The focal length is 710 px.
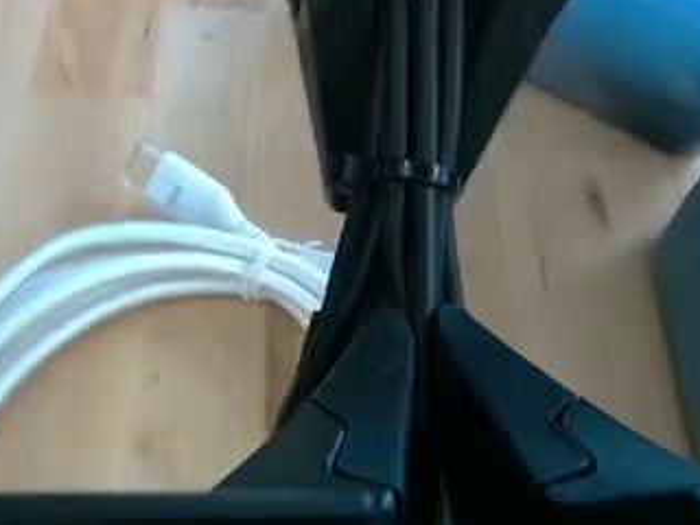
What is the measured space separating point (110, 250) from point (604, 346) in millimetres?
169

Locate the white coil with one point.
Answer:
(88, 305)

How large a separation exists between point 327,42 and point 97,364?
0.463 feet

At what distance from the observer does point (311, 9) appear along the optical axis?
4.59 inches

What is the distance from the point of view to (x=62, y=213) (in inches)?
9.39

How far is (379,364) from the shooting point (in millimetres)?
86

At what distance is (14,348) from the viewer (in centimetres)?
20.6

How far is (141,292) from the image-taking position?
0.221 meters

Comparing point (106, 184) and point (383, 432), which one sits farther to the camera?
point (106, 184)

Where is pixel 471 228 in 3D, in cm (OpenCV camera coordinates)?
(4.5, -1.3, 26.0)

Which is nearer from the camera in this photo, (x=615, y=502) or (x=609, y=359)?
(x=615, y=502)

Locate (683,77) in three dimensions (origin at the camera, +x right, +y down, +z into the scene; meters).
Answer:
(0.121, -0.067, 0.249)

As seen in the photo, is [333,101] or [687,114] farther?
[687,114]

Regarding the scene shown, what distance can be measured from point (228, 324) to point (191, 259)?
2.6 cm

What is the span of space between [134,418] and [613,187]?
0.645ft

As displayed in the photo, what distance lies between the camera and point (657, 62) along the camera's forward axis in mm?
249

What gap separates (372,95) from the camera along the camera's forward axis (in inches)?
4.66

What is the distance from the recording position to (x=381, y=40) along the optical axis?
0.380 feet
